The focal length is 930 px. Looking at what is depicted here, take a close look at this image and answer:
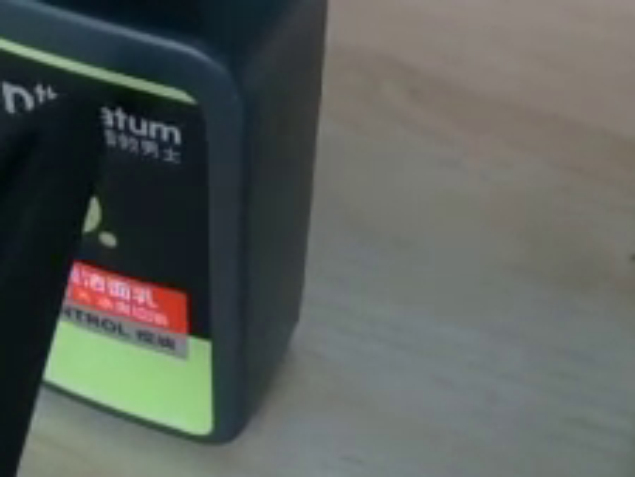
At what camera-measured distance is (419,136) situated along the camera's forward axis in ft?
0.84

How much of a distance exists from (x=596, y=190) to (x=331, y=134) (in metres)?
0.07

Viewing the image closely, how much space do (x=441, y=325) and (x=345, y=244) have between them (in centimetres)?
3.3

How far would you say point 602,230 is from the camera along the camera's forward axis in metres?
0.24

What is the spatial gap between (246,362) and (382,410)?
0.04m

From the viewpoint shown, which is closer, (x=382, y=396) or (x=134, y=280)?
(x=134, y=280)

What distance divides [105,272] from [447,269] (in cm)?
9.5

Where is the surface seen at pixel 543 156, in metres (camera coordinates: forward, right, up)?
(0.254, 0.064, 0.023)

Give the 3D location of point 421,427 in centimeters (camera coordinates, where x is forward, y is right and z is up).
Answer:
(20.2, 2.3, -4.1)

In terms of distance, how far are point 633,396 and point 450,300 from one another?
0.05 m

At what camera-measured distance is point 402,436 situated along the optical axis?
0.656 ft

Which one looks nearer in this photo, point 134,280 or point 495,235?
point 134,280

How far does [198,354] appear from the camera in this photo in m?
0.17

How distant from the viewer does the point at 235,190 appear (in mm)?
144

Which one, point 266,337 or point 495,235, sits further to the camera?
point 495,235

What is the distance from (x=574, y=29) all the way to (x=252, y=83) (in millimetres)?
189

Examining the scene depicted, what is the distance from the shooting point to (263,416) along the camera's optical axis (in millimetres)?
201

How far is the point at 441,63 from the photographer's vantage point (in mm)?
276

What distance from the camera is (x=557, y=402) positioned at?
0.680ft

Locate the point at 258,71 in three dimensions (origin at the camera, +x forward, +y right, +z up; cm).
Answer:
(13.4, -0.8, 2.4)

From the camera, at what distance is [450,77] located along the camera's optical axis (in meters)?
0.27
